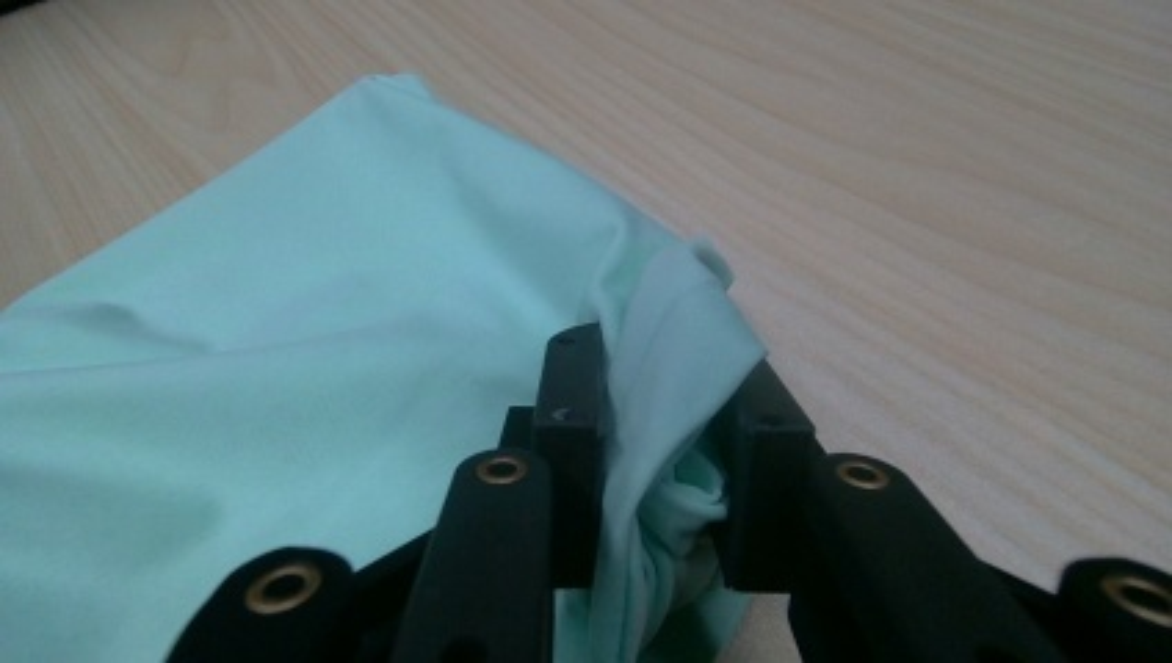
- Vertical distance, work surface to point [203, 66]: 0 millimetres.
